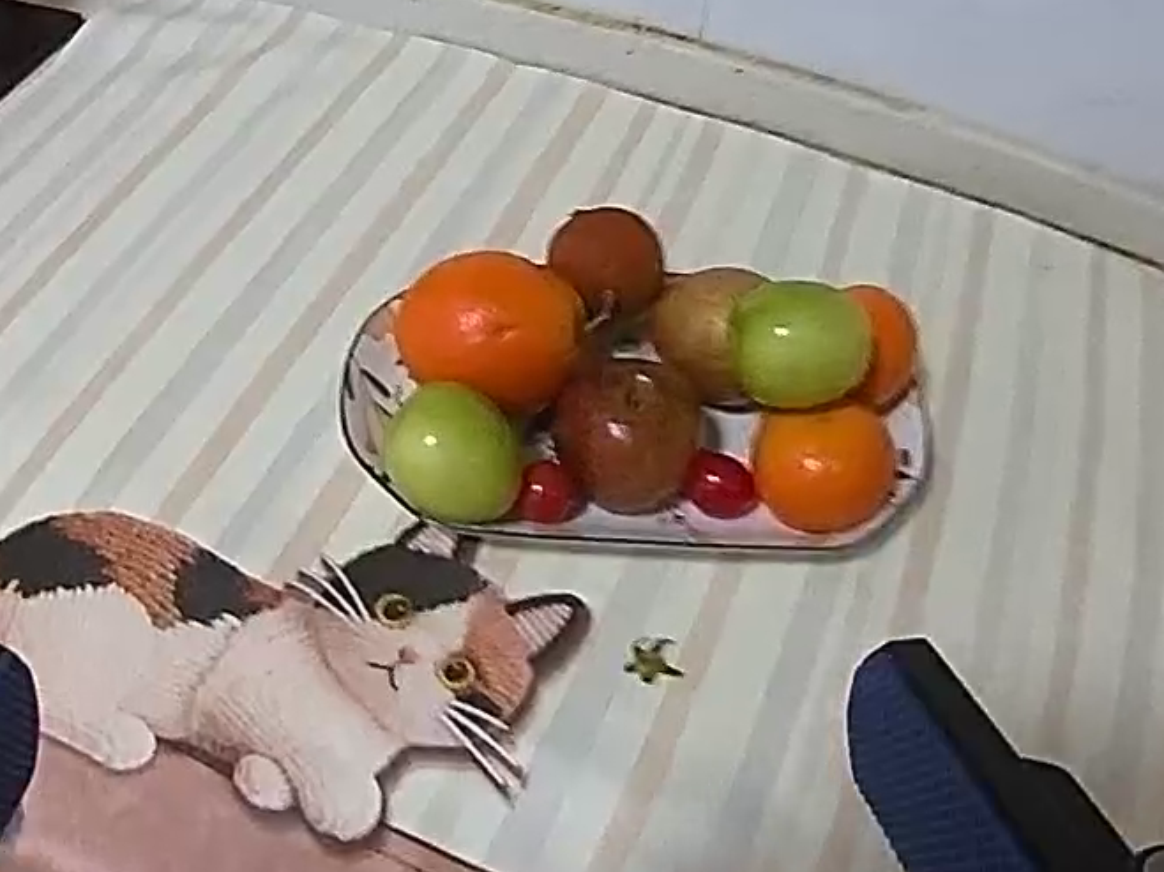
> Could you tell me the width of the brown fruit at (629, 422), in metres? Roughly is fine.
0.06 m wide.
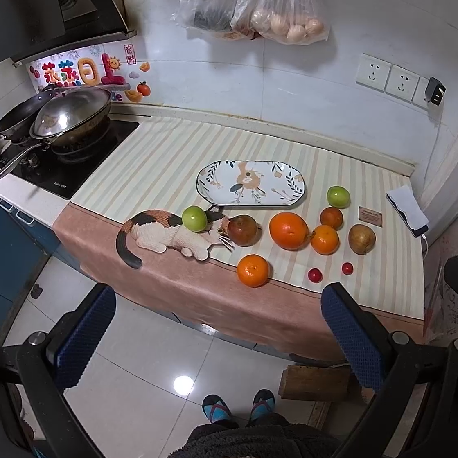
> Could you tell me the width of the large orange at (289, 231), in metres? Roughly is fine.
0.08 m wide.
